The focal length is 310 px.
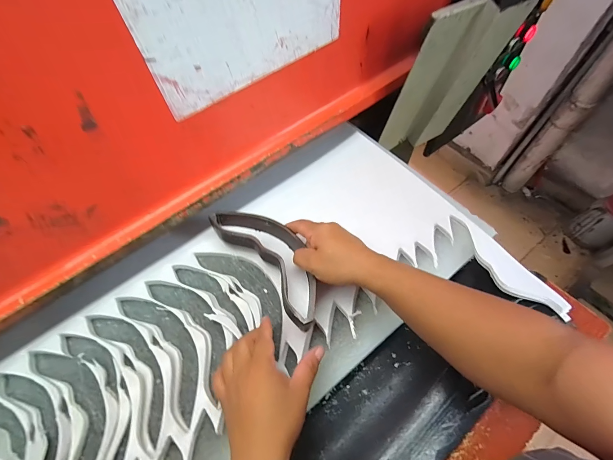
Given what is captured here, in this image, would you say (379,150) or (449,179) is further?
(449,179)

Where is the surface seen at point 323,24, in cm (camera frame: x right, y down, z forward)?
(2.2, -26.0, 38.9)

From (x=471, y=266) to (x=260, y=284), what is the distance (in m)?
0.33

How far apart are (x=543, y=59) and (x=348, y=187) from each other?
126.7 centimetres

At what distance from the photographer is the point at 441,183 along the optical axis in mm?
1873

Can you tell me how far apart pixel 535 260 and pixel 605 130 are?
0.66 meters

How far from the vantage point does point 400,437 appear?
0.36m

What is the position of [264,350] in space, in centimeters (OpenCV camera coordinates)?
(-4.5, 13.0, 33.3)

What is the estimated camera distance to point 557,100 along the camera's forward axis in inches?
51.72

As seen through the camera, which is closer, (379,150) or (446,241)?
(446,241)

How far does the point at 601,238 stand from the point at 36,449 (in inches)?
83.26

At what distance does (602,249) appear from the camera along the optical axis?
155.9 centimetres

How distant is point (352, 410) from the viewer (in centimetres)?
39.2

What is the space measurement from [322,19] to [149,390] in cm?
50.6

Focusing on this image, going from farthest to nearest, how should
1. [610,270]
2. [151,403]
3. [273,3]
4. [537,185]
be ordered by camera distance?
1. [537,185]
2. [610,270]
3. [151,403]
4. [273,3]

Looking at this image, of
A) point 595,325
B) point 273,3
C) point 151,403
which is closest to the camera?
point 273,3

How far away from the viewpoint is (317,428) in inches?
15.08

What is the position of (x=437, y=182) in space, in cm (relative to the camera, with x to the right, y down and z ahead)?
(79.8, -28.9, 187.2)

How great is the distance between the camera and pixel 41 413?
0.37m

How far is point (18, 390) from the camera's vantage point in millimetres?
385

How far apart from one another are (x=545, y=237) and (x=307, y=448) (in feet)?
5.94

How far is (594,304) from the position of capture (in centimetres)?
143.8

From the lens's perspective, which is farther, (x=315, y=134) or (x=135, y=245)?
(x=315, y=134)
